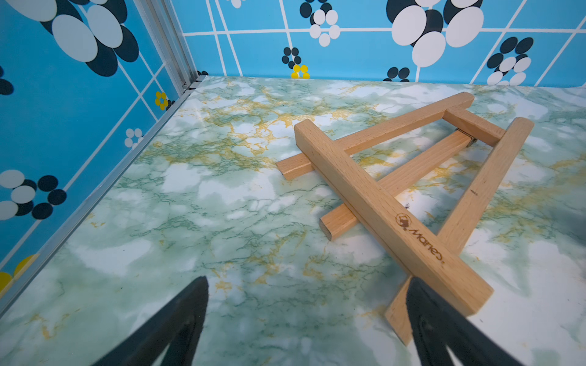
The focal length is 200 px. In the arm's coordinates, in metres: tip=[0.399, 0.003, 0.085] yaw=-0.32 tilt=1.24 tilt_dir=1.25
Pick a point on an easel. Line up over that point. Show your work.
Easel: pixel (358, 186)
Where the gripper would land: (303, 322)
Offset right in the image ≈ 0.046 m
Offset up in the image ≈ 0.080 m
Image right, in the arm's axes = (cos(yaw), sin(yaw)) = (cos(-0.32), sin(-0.32)) = (0.949, -0.315)
Image up, in the arm's axes = (-sin(yaw), cos(yaw)) = (0.315, 0.949)
Move = offset right × image right + offset up × image up = 0.046 × (0.949, -0.315) + 0.080 × (0.315, 0.949) = (0.069, 0.061) m
Goal = tip + move = (0.399, 0.003) + (0.069, 0.061) = (0.468, 0.064) m
Distance to move = √(0.069² + 0.061²) = 0.092 m
Lined up before moving (within 0.02 m)? 0.092 ≥ 0.02, so no
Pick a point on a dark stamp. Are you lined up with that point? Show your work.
Dark stamp: pixel (419, 231)
Where the gripper would land: (303, 322)
Offset right in the image ≈ 0.082 m
Offset up in the image ≈ 0.042 m
Image right, in the arm's axes = (cos(yaw), sin(yaw)) = (cos(-0.32), sin(-0.32)) = (0.949, -0.315)
Image up, in the arm's axes = (-sin(yaw), cos(yaw)) = (0.315, 0.949)
Move = offset right × image right + offset up × image up = 0.082 × (0.949, -0.315) + 0.042 × (0.315, 0.949) = (0.091, 0.014) m
Goal = tip + move = (0.399, 0.003) + (0.091, 0.014) = (0.490, 0.017) m
Distance to move = √(0.091² + 0.014²) = 0.092 m
Lined up (within 0.02 m)? 0.092 ≥ 0.02, so no
